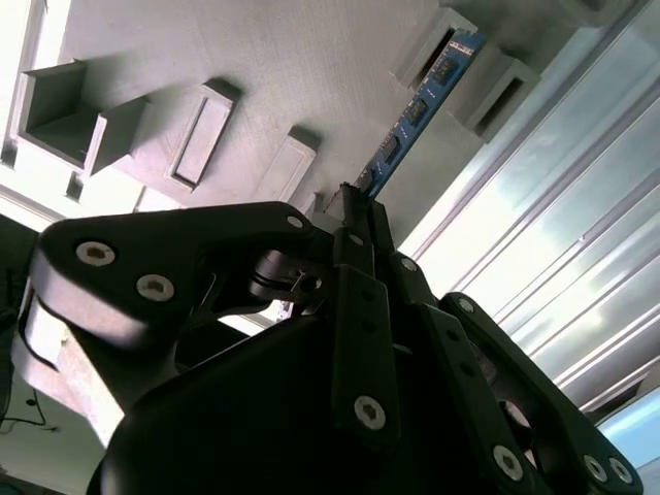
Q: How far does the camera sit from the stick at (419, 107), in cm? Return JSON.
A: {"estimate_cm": 14.9}
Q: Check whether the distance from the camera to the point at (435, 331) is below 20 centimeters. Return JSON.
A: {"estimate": true}
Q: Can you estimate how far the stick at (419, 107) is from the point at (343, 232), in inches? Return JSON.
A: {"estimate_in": 2.3}
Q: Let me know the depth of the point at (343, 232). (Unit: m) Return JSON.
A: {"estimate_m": 0.125}
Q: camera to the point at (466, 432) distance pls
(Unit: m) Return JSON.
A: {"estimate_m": 0.071}
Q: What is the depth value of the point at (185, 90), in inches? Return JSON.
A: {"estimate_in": 8.1}
